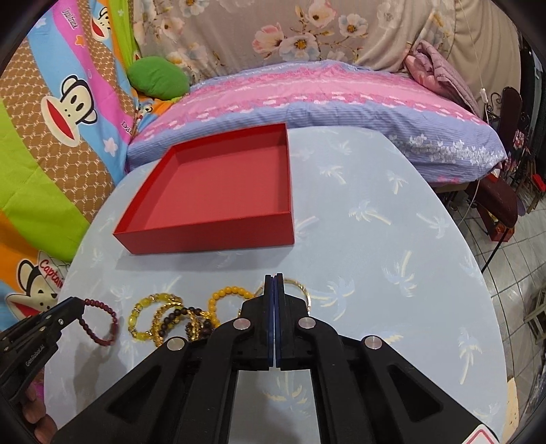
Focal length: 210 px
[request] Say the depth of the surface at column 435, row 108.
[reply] Roughly 17.9 inches
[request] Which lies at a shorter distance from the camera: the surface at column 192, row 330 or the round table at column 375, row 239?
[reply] The surface at column 192, row 330
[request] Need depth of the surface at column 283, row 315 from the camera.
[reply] Roughly 3.4 inches
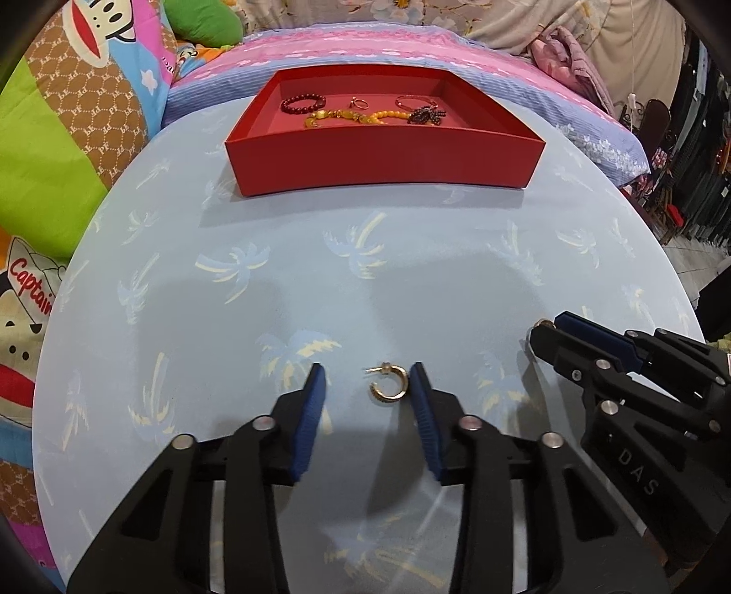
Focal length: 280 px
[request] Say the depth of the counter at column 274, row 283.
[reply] Roughly 6.0 inches
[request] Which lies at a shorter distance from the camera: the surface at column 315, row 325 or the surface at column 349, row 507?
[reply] The surface at column 349, row 507
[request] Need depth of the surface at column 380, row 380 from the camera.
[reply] Roughly 5.0 inches
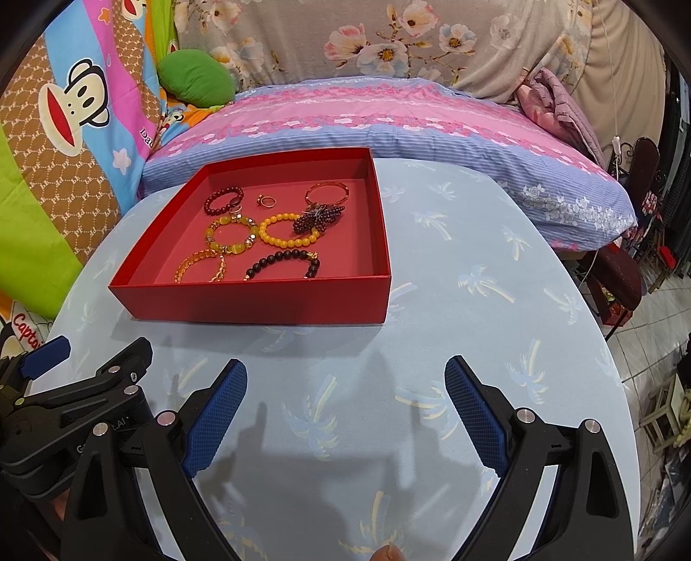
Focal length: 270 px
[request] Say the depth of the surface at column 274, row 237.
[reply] Roughly 10.7 inches
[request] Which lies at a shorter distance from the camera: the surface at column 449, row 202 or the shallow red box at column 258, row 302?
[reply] The shallow red box at column 258, row 302
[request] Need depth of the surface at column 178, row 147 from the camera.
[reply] Roughly 18.2 inches
